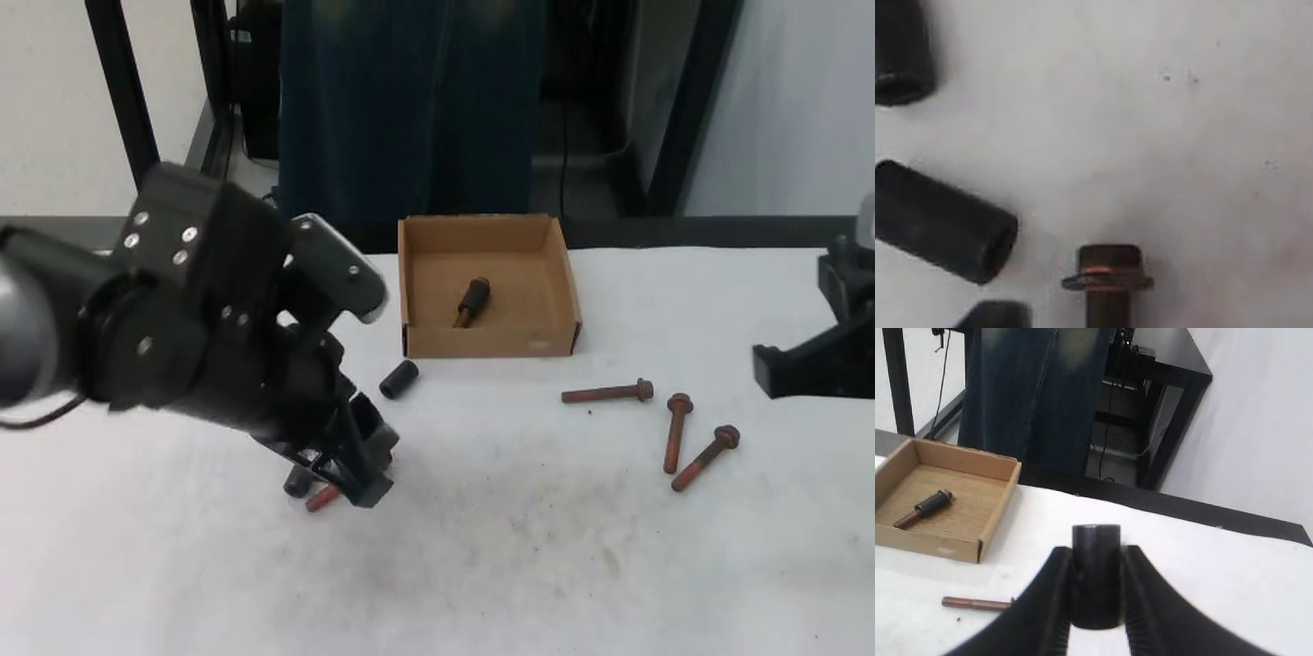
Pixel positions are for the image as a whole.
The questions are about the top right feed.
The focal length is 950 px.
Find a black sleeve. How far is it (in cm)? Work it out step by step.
Location: (938, 220)
Endpoints: (917, 256), (949, 186)
Size in pixels = sqrt((949 - 917)^2 + (256 - 186)^2) = 77 px
True size: about 1.7 cm
Distance = focal length * true size / size in pixels = 950 * 1.7 / 77 = 21.0 cm
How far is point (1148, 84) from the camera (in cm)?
23.7
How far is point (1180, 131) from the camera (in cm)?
23.2
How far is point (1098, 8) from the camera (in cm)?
24.5
